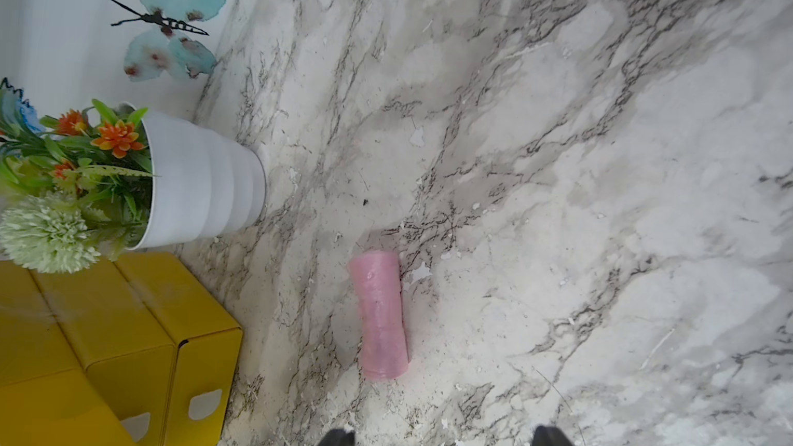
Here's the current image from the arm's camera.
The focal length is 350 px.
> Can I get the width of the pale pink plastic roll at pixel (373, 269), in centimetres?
3 centimetres
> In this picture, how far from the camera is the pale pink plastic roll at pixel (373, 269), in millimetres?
292 millimetres
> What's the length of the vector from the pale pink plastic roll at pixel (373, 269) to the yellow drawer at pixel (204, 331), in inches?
10 inches
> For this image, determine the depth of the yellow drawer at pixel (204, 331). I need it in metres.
0.41 metres
